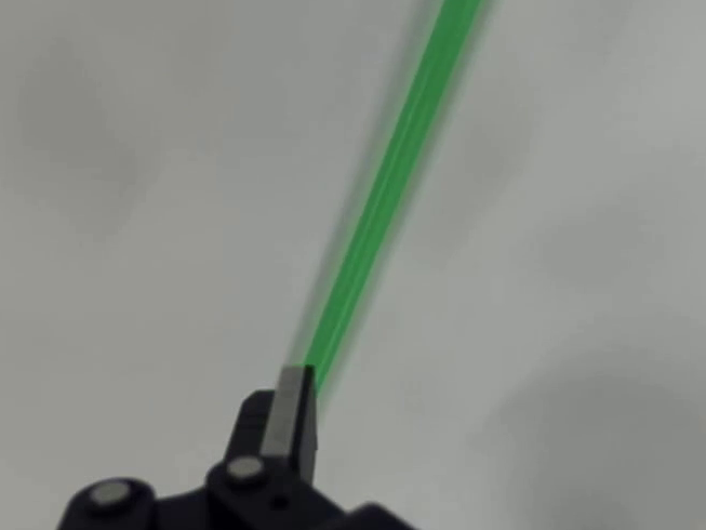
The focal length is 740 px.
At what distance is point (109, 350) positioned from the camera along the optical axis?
0.221 metres

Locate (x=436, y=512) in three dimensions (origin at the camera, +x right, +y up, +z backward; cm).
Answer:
(2.9, -8.6, -25.2)

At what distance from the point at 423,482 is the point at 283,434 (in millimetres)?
133

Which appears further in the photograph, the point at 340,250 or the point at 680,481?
the point at 680,481

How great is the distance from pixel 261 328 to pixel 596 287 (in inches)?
3.80

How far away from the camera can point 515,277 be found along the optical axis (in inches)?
8.12

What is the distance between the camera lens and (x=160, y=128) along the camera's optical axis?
18.8 cm

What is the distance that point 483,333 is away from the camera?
8.48 inches

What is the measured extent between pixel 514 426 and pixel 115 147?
14.4 cm

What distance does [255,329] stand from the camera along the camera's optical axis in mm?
216

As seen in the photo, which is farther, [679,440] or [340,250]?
[679,440]

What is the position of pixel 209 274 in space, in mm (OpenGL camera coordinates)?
(-40, -3, -208)

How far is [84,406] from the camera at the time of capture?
232 mm

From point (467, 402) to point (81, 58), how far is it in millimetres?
144

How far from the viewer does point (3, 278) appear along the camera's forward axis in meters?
0.210

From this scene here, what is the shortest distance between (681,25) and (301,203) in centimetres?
10.1

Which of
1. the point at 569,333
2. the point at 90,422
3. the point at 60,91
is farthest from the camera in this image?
the point at 90,422

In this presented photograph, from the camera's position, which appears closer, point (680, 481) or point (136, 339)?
point (136, 339)

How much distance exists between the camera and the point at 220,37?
6.99 inches

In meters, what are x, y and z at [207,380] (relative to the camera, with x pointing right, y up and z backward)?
(-0.045, -0.035, -0.226)

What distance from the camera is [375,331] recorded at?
0.216 metres

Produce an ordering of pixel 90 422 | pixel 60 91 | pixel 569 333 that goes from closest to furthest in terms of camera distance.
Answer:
pixel 60 91, pixel 569 333, pixel 90 422

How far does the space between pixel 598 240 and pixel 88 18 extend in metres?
0.140
